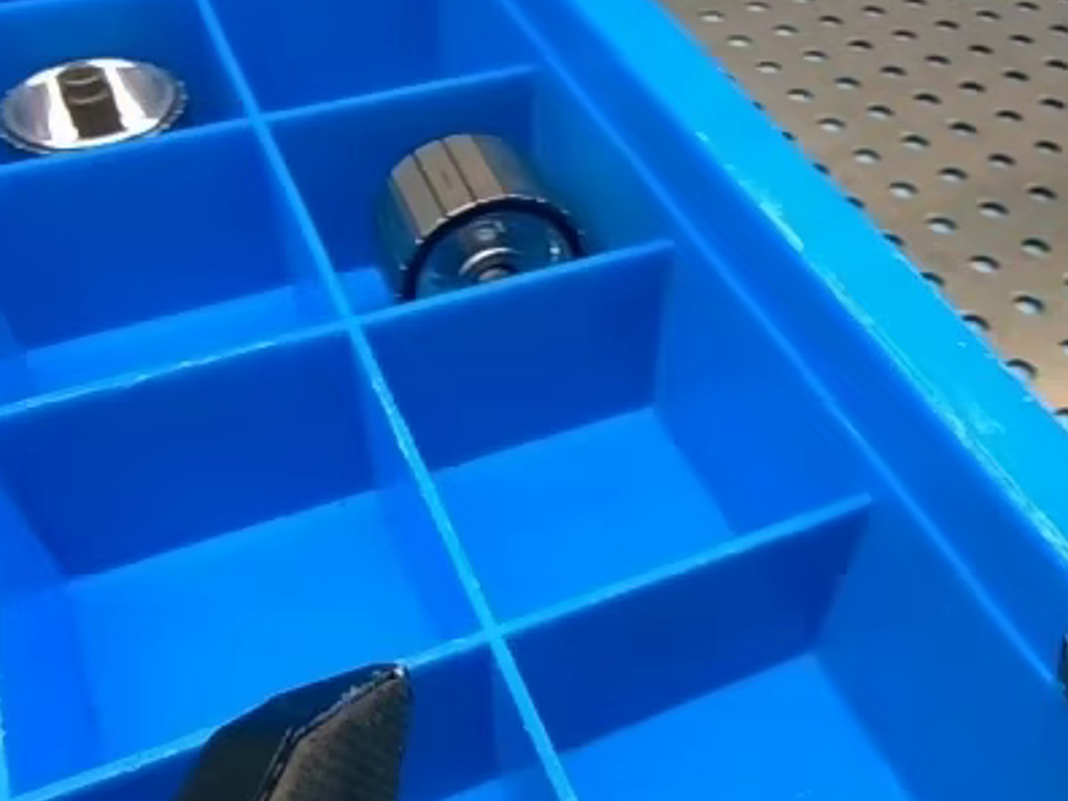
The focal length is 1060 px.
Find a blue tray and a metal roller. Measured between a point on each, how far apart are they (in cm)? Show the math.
Blue tray: pixel (729, 559), depth ≈ 13.3 cm
Metal roller: pixel (465, 214), depth ≈ 17.4 cm
Offset in the image plane ≈ 6.9 cm
Depth offset = 17.4 − 13.3 = 4.1 cm
Total distance = √(offset in the image plane² + depth offset²) = √(6.9² + 4.1²) = 8.0 cm
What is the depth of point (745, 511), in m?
0.17
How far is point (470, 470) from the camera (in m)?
0.18
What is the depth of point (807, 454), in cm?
14.9
